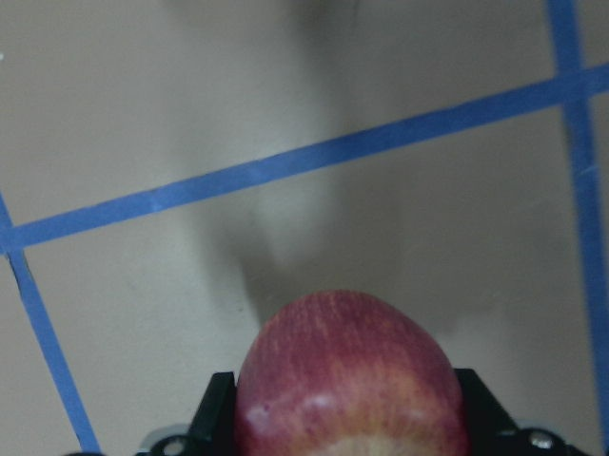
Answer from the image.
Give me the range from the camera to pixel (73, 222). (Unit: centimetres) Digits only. 19.5
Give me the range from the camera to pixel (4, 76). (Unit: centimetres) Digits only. 18.3
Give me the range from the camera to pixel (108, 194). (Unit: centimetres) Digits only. 19.1
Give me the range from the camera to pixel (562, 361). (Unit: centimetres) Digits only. 19.1
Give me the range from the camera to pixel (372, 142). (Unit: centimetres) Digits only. 17.7
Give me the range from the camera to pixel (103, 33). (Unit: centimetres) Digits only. 17.6
